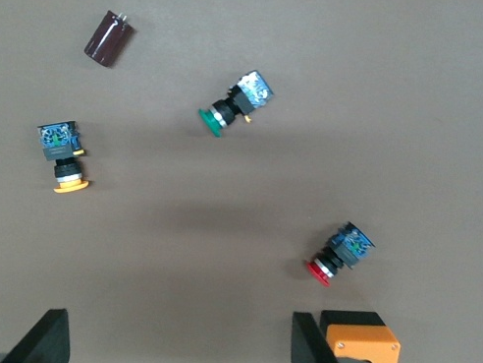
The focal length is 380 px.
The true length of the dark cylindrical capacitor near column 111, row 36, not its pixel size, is 5 centimetres.
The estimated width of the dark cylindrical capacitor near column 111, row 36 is 3 centimetres.
